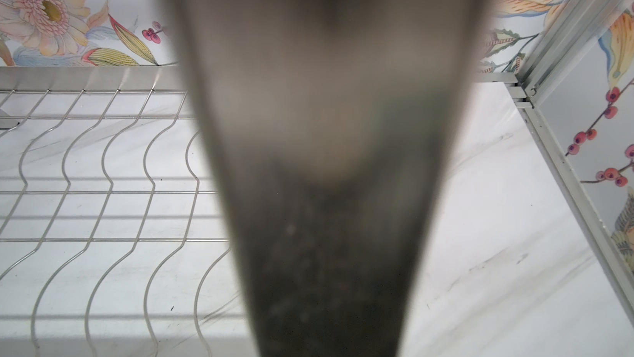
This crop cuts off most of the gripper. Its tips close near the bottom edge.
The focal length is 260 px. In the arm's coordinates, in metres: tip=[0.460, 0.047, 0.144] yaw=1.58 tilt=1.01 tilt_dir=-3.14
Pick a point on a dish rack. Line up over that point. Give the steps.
Dish rack: at (107, 334)
Where the gripper would land: (322, 349)
Gap right in the image ≈ -0.171 m
Gap up in the image ≈ 0.011 m
Image right, in the arm's axes = (cos(yaw), sin(yaw)) = (cos(1.58), sin(1.58)) = (-0.009, 1.000)
Image up, in the arm's axes = (-sin(yaw), cos(yaw)) = (-1.000, -0.009)
Move = gap right · image right + gap up · image up = -0.171 · (-0.009, 1.000) + 0.011 · (-1.000, -0.009) = (-0.009, -0.171) m
New position = tip + move = (0.460, 0.047) + (-0.009, -0.171) = (0.451, -0.124) m
Length of the move = √((-0.009)² + (-0.171)²) = 0.171 m
Already lined up (within 0.02 m)? 0.171 ≥ 0.02, so no
